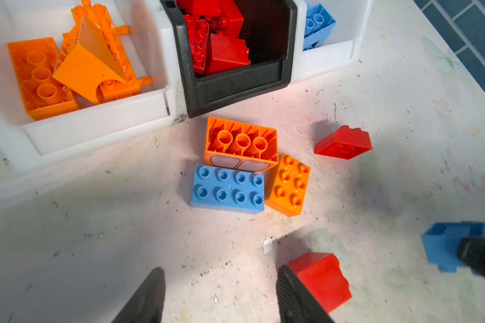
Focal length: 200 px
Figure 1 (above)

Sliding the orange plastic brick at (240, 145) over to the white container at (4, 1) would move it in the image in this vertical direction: up.
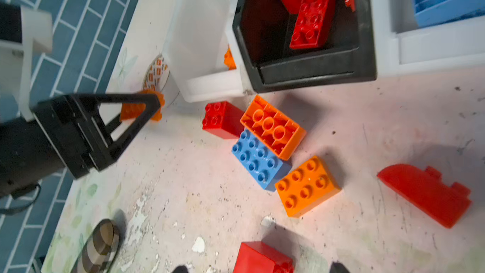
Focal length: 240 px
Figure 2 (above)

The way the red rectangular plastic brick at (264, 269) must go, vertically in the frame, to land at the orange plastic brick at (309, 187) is up.
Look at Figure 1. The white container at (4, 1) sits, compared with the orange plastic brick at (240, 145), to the left in the photo.
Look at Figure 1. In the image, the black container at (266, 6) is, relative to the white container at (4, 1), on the right.
